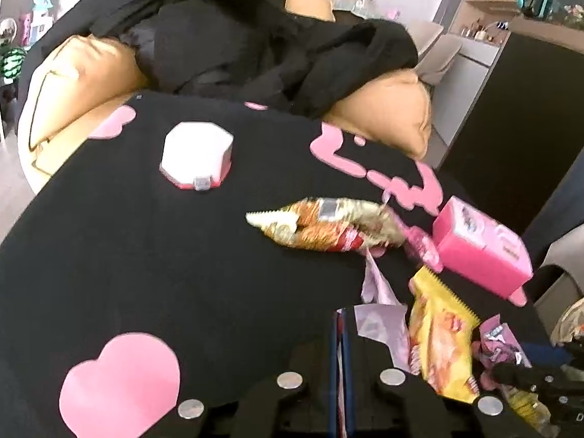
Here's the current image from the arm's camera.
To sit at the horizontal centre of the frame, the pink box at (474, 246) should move left.
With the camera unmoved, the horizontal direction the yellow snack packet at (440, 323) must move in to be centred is left.
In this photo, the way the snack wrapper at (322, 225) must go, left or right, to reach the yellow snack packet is right.
